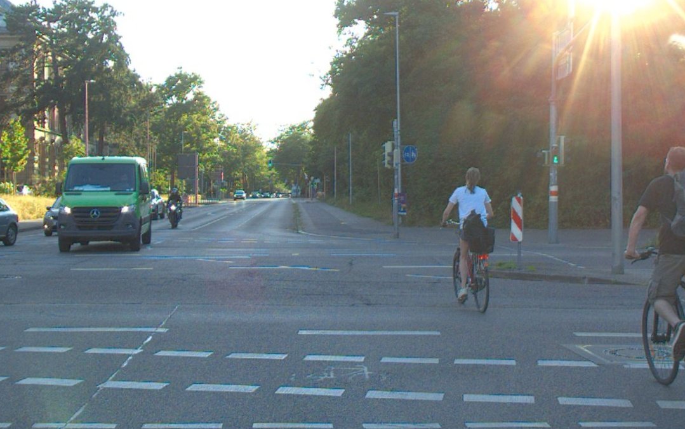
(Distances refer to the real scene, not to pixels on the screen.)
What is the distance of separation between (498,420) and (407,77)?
41.8 meters

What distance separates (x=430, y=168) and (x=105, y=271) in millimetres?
25066

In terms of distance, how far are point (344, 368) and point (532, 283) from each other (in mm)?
8397

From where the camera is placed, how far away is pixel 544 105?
3648 centimetres

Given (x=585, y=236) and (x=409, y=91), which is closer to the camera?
(x=585, y=236)

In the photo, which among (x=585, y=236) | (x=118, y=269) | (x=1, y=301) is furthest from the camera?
(x=585, y=236)

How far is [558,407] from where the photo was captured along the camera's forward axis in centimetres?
735

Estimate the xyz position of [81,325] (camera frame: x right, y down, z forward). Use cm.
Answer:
(-298, 120, 1181)

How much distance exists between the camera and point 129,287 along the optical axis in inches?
632

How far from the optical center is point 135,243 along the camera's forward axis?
84.2 ft

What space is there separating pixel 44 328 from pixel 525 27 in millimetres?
29470

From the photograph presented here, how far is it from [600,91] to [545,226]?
5.28 meters

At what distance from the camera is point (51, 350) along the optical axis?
392 inches

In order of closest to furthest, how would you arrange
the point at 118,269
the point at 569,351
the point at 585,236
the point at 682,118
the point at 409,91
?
1. the point at 569,351
2. the point at 118,269
3. the point at 585,236
4. the point at 682,118
5. the point at 409,91

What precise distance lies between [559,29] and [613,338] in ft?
85.1

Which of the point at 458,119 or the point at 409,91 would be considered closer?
the point at 458,119

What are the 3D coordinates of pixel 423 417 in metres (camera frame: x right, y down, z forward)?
(0.56, 1.34, 7.12)

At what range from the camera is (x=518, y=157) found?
1589 inches

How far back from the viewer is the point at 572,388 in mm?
8043

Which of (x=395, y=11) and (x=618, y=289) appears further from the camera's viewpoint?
(x=395, y=11)

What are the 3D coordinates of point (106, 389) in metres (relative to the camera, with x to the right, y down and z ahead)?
(-1.81, 1.29, 7.95)

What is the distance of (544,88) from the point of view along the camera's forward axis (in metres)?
39.2

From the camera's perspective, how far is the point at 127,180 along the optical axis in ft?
88.3
